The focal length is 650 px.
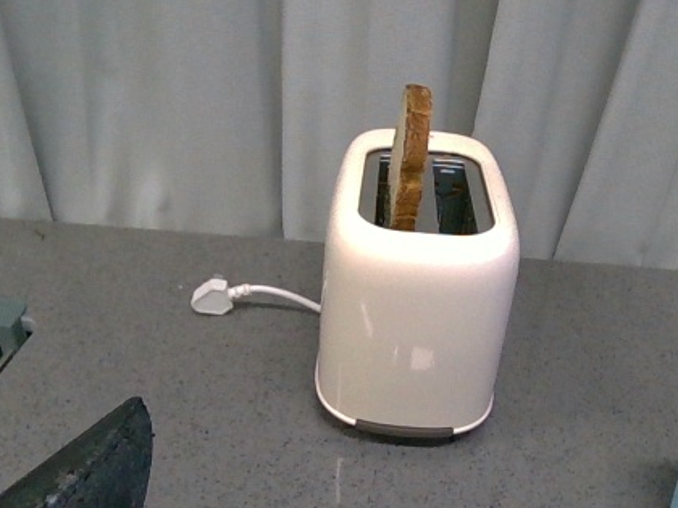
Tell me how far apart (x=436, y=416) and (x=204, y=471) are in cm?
16.7

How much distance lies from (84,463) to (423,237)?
330mm

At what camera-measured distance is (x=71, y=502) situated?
2.92 inches

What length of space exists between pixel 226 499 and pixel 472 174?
0.296 m

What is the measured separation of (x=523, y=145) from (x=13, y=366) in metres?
0.515

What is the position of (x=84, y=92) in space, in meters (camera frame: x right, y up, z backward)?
(-0.266, 0.168, -0.696)

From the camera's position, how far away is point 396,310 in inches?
16.08

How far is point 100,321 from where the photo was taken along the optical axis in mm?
591

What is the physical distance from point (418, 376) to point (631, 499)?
173 mm

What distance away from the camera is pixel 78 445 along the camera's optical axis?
84 millimetres

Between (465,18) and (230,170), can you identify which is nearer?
(465,18)

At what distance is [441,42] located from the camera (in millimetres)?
624

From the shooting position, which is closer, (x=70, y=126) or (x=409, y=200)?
(x=409, y=200)

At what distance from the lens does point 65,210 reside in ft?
2.516

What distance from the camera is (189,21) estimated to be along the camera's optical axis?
2.100 feet

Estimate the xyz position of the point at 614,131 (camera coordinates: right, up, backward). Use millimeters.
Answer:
(266, 118, -624)

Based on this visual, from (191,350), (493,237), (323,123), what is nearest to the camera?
(493,237)

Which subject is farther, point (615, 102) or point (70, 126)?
point (70, 126)

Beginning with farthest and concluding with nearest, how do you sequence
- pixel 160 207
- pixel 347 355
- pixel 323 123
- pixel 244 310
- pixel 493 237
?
pixel 160 207 → pixel 323 123 → pixel 244 310 → pixel 347 355 → pixel 493 237

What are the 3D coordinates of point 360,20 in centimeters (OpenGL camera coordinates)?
(2.1, 21.8, -62.1)

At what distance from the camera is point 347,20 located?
24.48 inches

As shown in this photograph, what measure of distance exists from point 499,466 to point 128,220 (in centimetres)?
51.6

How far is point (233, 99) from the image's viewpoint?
0.678 meters
